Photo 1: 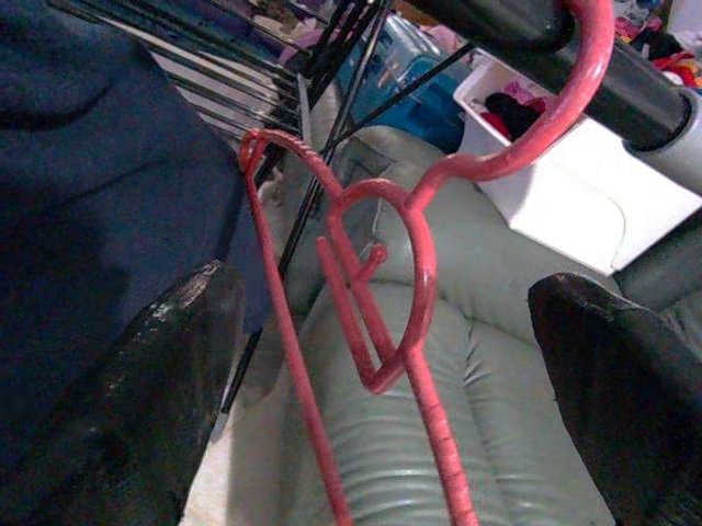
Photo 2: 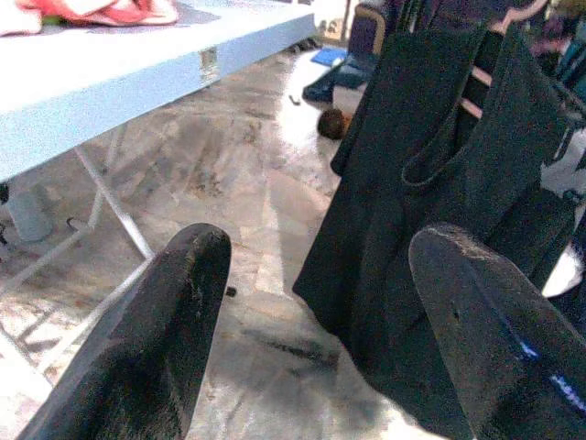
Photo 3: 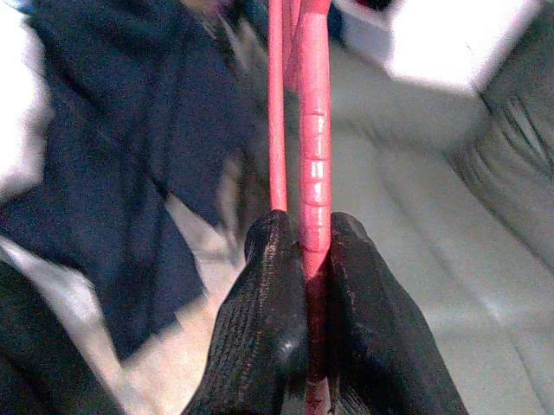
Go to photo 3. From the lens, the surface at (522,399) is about 0.46 m away.
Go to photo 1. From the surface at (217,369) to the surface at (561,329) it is 0.07 m.
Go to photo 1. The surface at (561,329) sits 0.09 m from the camera.
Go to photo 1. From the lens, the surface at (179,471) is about 0.07 m away.
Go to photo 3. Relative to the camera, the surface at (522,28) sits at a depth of 0.93 m.
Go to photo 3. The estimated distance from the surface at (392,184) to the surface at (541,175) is 0.37 m.
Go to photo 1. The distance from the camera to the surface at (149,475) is 0.06 m.
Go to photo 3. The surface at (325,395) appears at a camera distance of 0.07 m.
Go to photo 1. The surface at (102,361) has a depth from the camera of 0.07 m.
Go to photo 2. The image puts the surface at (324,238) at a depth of 0.88 m.
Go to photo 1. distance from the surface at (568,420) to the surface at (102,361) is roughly 0.08 m
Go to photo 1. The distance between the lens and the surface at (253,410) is 0.90 m.
